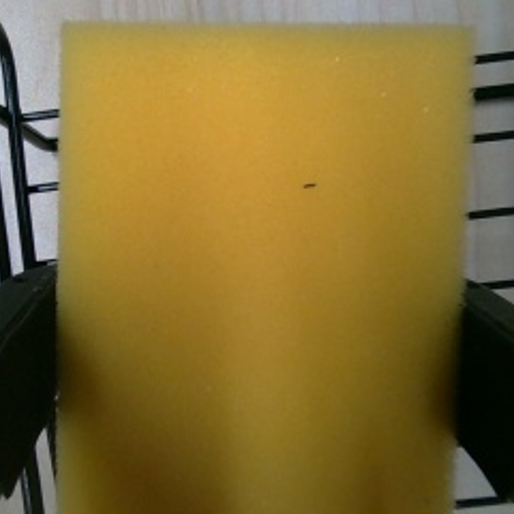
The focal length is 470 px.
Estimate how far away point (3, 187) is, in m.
0.15
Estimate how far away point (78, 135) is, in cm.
7.5
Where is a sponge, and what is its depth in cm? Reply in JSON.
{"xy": [262, 266], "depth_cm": 7.2}
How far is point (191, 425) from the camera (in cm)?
6.5
